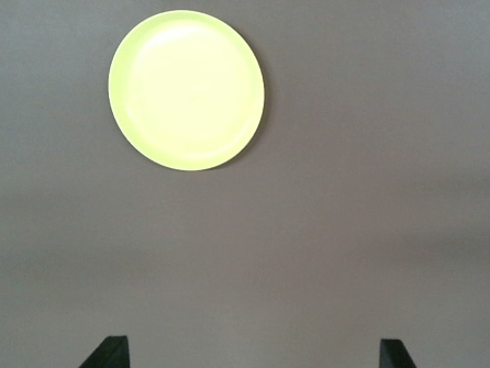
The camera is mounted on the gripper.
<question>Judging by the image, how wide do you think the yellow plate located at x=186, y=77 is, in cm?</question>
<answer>roughly 18.5 centimeters</answer>
